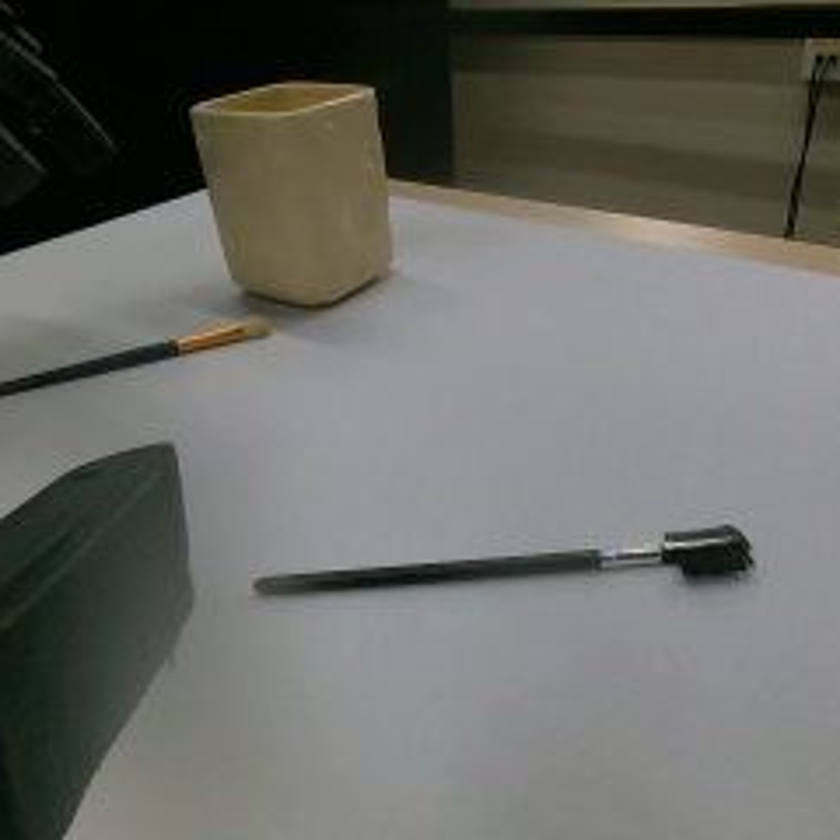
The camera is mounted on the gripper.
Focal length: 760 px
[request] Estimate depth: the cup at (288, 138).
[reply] 39 cm
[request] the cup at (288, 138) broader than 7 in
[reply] nope
